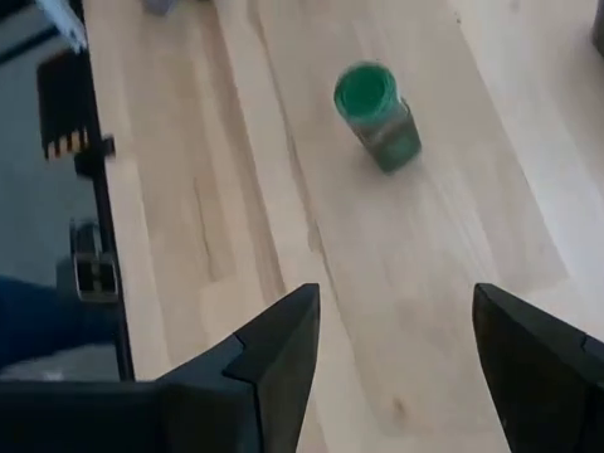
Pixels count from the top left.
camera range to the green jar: 10.9in.
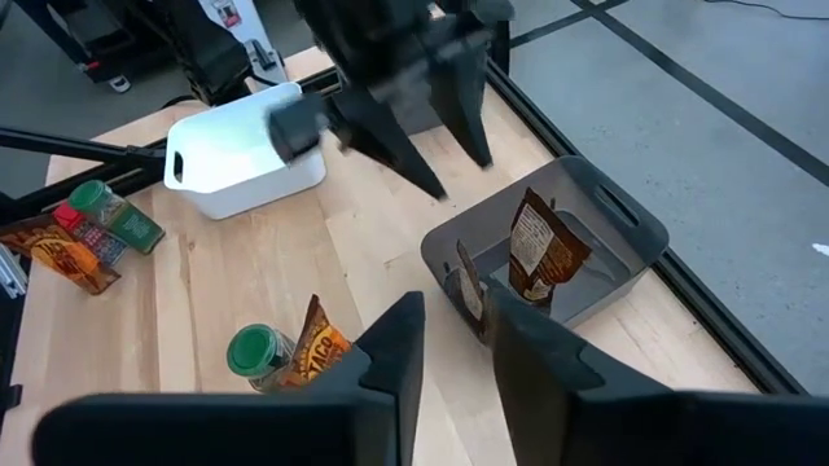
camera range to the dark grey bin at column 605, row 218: 17.4in.
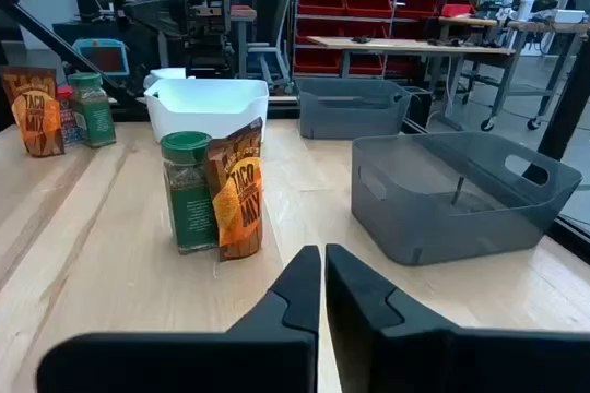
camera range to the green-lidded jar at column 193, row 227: 12.9in.
